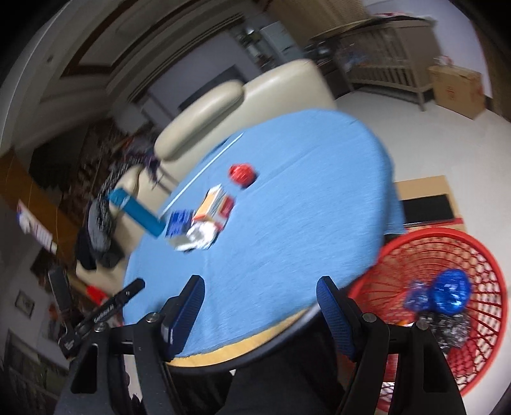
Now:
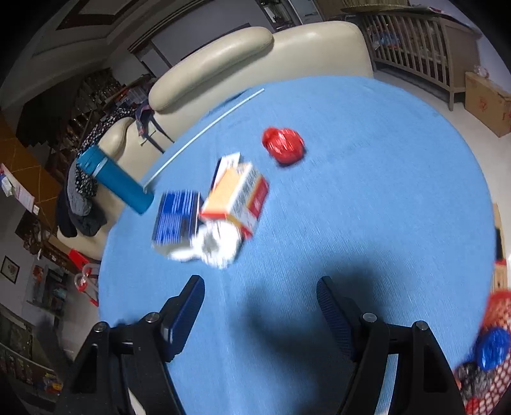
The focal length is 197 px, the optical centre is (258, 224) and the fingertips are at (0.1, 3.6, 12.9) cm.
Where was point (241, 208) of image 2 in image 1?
[215, 213]
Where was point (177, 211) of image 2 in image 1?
[180, 221]
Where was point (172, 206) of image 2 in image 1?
[177, 218]
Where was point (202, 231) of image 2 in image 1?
[194, 227]
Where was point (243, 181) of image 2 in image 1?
[215, 197]
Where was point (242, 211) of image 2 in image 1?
[215, 214]
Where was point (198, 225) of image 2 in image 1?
[192, 225]
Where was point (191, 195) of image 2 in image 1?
[189, 212]
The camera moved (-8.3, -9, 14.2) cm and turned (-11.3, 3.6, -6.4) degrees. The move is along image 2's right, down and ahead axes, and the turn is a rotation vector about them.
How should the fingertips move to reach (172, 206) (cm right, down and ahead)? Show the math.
Match in image 1: (177, 218)
Lens distortion: small
Corrected for the turn = (177, 218) rotated by (11.3, -3.6, 6.4) degrees = (163, 167)
Parallax in y = 167 - 206 = -39 px
Pixels from centre = 167 - 224 = -57 px
Depth = (focal length · move down - pixels from centre · move ahead) / parallax = (197 · (-9) - (-57) · 14.2) / (-39) = (-1773 - (-809.4)) / (-39) = -963.6 / (-39) = 24.7 cm
Right of the camera ≈ -11.6 cm
Down from the camera ≈ -2.5 cm
From the fingertips = (right, down, depth) - fingertips = (-11.6, -2.5, 24.7) - (0.1, 3.6, 12.9) = (-11.7, -6.1, 11.8) cm
Is that point where the fingertips would close? no
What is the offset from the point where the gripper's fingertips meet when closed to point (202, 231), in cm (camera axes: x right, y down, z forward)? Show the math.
Match in image 1: (194, 227)
Lens distortion: small
Corrected for the turn = (194, 227) rotated by (11.3, -3.6, 6.4) degrees = (181, 179)
Parallax in y = 179 - 231 = -52 px
Pixels from centre = 179 - 224 = -45 px
Depth = (focal length · move down - pixels from centre · move ahead) / parallax = (197 · (-9) - (-45) · 14.2) / (-52) = (-1773 - (-639)) / (-52) = -1134 / (-52) = 21.8 cm
Right of the camera = (x - centre x) · depth / focal length = (202 - 258) · 21.8 / 197 = -6.2 cm
Down from the camera = (y - centre y) · depth / focal length = (231 - 224) · 21.8 / 197 = 0.8 cm
From the fingertips = (right, down, depth) - fingertips = (-6.2, 0.8, 21.8) - (0.1, 3.6, 12.9) = (-6.3, -2.8, 8.9) cm
Is that point where the fingertips would close? no
